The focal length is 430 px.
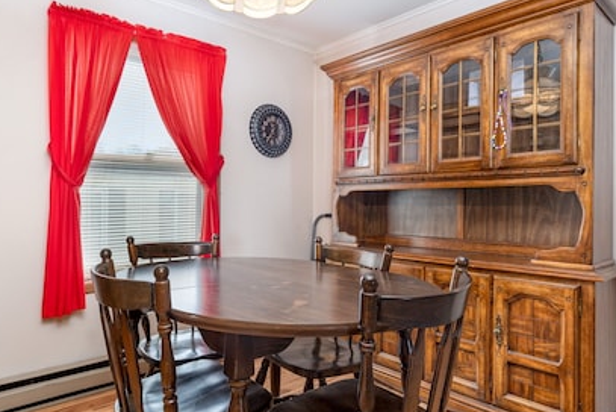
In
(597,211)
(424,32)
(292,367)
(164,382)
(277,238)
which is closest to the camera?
(164,382)

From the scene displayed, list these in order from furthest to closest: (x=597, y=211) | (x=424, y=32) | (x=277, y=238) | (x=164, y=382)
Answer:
1. (x=277, y=238)
2. (x=424, y=32)
3. (x=597, y=211)
4. (x=164, y=382)

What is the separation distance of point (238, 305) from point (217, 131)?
201 centimetres

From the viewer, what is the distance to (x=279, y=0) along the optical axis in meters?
1.73

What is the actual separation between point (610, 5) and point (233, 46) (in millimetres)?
2292

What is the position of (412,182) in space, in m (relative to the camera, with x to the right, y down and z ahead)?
(0.65, -0.15, 2.83)

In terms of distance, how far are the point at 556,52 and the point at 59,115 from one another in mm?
2657

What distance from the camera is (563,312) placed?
2.11 meters

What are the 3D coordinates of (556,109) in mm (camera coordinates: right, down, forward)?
(1214, -472, 2263)

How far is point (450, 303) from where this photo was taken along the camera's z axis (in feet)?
3.73

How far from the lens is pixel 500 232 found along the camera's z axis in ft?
9.27

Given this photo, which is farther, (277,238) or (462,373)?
(277,238)

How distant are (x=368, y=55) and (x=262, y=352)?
2335mm

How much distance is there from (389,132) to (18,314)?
2546 mm

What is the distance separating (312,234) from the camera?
3822 millimetres

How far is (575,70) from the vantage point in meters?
2.18

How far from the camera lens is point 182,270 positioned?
1.91 meters

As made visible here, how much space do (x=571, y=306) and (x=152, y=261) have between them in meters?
2.12

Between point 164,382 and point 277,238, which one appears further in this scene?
point 277,238

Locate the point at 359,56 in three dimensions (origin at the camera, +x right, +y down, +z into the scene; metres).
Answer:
(0.34, -1.04, 3.08)

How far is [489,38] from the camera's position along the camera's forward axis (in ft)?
8.15

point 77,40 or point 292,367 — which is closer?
point 292,367

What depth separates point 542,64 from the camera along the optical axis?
2313 mm
